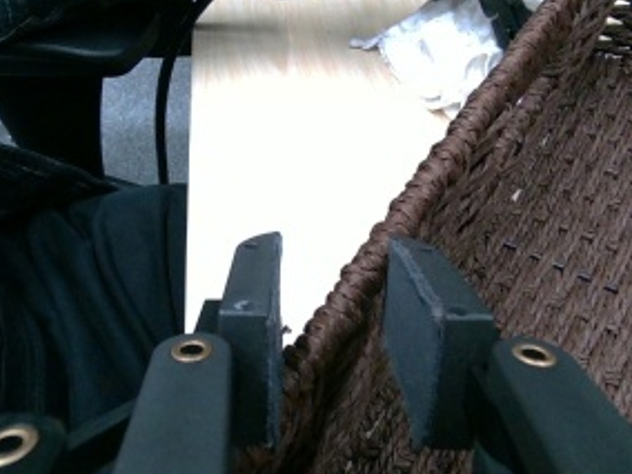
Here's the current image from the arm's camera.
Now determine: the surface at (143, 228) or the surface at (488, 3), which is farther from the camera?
the surface at (143, 228)
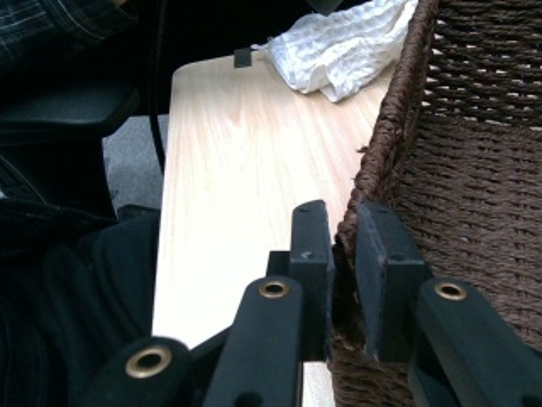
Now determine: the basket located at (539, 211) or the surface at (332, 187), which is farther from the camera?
the surface at (332, 187)
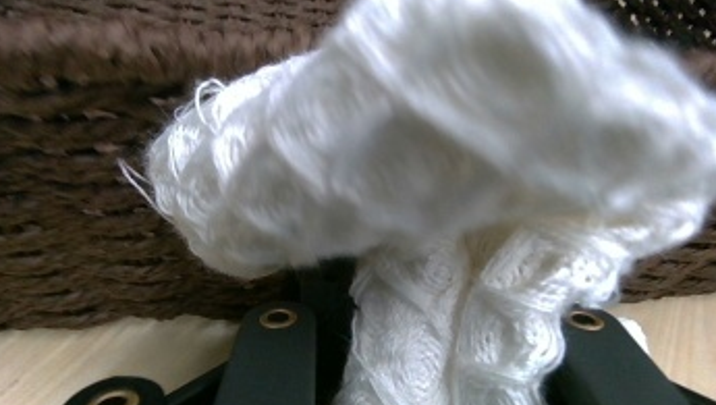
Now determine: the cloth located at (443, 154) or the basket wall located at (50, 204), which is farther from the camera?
the basket wall
